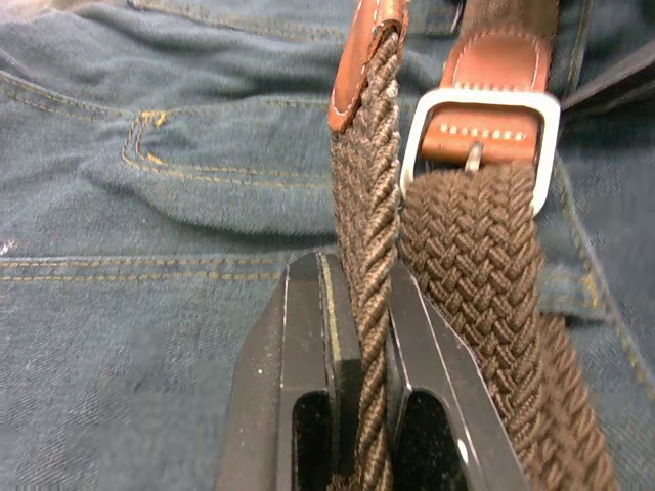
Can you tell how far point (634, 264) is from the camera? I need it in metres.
0.104 m
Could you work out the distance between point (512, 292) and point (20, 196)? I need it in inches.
7.7 in
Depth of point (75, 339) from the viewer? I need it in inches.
5.1 in
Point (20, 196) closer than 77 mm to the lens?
no
